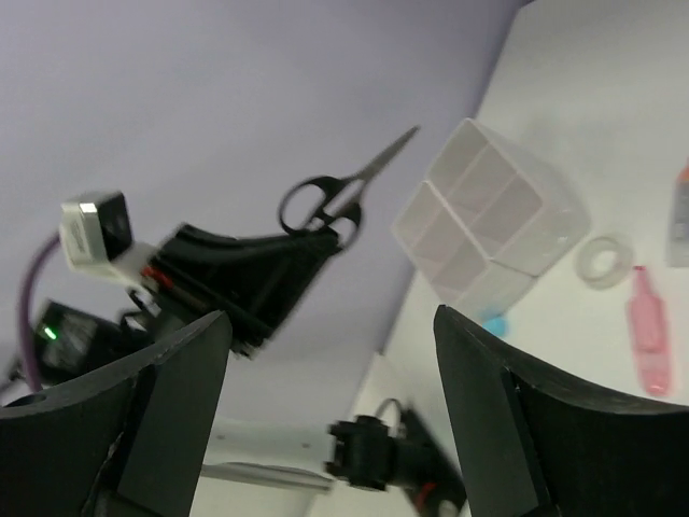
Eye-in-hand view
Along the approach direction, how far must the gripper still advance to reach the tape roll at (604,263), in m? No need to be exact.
Roughly 0.19 m.
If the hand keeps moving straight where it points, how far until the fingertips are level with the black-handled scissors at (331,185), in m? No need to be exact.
The black-handled scissors at (331,185): 0.15 m.
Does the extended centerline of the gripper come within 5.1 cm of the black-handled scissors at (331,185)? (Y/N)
N
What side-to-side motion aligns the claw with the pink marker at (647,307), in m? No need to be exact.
For the pink marker at (647,307): 0.27 m to the right.
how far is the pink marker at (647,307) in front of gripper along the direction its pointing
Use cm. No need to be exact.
About 12 cm.
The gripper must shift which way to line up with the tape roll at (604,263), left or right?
I'm going with right.
